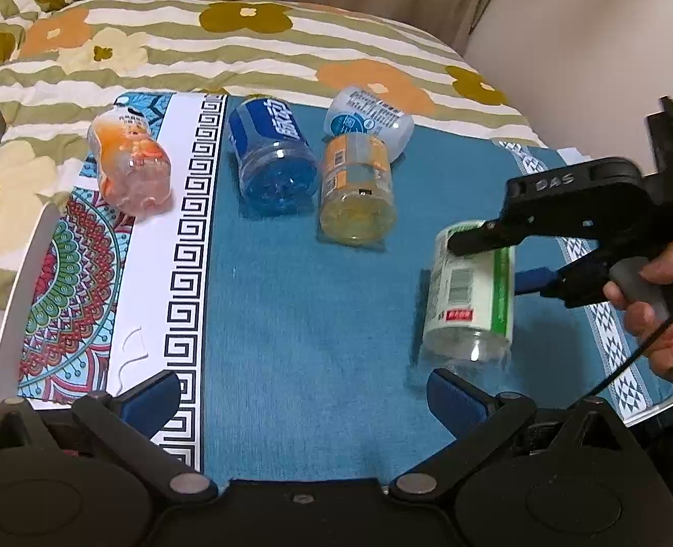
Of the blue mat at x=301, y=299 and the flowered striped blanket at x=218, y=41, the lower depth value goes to the blue mat.
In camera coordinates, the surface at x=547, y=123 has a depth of 102.6 centimeters.
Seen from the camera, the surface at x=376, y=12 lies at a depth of 125.2 centimeters.
